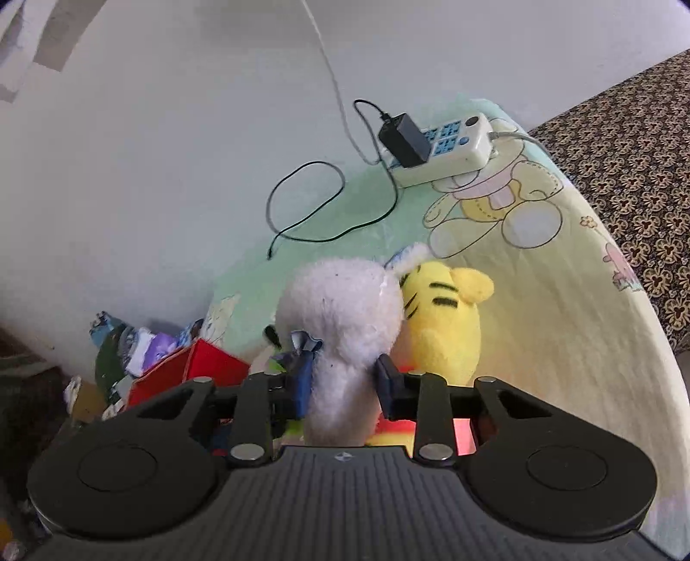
which nearer the cartoon-print bed located at (560, 302) or the spot at pixel (244, 143)	The cartoon-print bed located at (560, 302).
the white plush located at (345, 311) distance to camera	14 centimetres.
measured depth of the spot at pixel (515, 311)	24 centimetres.
d_depth(the spot at pixel (460, 169), the spot at pixel (135, 415))	31 centimetres.
the spot at pixel (498, 98) or the spot at pixel (586, 408) farther away	The spot at pixel (498, 98).
